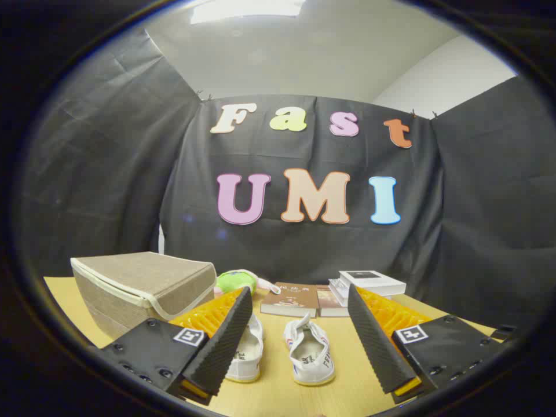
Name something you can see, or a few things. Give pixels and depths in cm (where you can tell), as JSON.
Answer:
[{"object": "brown book", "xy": [291, 299], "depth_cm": 55.1}, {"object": "table", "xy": [270, 400]}, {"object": "beige fabric storage box", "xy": [143, 286]}]

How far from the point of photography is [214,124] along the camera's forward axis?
1.206 m

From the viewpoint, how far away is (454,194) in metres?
0.750

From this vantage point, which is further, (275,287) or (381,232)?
(381,232)

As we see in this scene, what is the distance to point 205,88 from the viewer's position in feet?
3.874

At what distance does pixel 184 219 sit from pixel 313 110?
3.830 ft

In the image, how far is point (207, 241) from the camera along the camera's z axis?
1044 millimetres

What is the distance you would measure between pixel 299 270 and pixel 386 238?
52.7cm

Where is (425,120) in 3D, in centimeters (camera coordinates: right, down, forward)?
(108.0, -80.5, 96.3)

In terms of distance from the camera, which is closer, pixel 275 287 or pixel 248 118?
pixel 275 287

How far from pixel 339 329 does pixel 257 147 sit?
1127 millimetres

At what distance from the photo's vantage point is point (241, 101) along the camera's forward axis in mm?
1229

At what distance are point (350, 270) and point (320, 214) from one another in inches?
15.43

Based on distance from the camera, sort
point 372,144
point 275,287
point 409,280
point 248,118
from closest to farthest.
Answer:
1. point 275,287
2. point 409,280
3. point 372,144
4. point 248,118

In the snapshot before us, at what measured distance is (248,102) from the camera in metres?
1.218

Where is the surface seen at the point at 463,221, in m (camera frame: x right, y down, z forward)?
(0.994, 0.069, 0.655)

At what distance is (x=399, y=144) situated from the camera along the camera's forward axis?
997mm

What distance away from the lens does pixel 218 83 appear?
1164 mm
